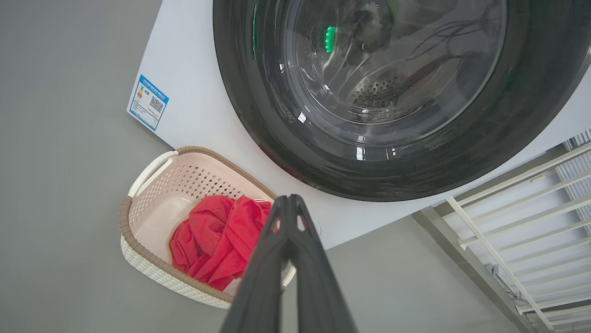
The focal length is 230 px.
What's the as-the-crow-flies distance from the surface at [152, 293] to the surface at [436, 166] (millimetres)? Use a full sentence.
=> A straight line from the surface at [152, 293] to the surface at [436, 166] would be 489 mm long.
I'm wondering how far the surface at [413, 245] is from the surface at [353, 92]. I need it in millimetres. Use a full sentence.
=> The estimated distance from the surface at [413, 245] to the surface at [353, 92] is 1045 mm.
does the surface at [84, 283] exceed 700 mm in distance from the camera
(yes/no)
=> no
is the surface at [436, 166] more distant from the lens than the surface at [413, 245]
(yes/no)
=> no
